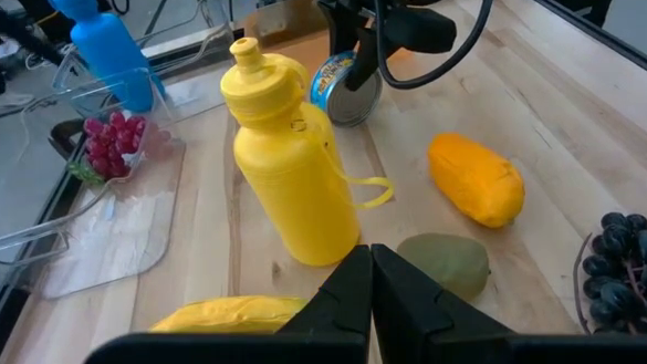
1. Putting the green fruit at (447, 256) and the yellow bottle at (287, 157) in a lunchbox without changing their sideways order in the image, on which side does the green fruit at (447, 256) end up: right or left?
right
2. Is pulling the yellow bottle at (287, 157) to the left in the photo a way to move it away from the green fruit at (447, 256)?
yes
